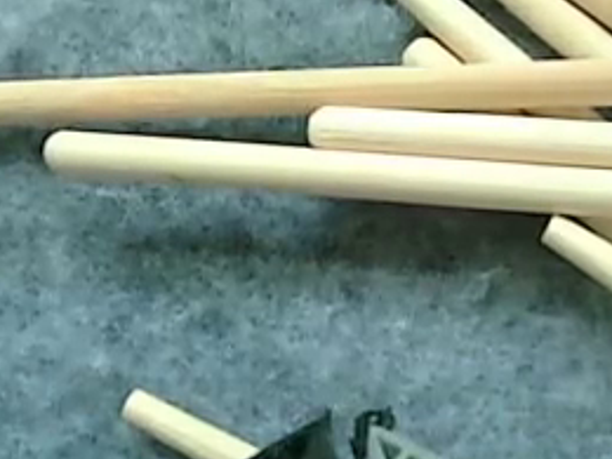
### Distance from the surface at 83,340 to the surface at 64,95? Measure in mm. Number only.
32

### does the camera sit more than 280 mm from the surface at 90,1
Nope

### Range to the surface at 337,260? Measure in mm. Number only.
137

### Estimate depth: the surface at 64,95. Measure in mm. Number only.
139

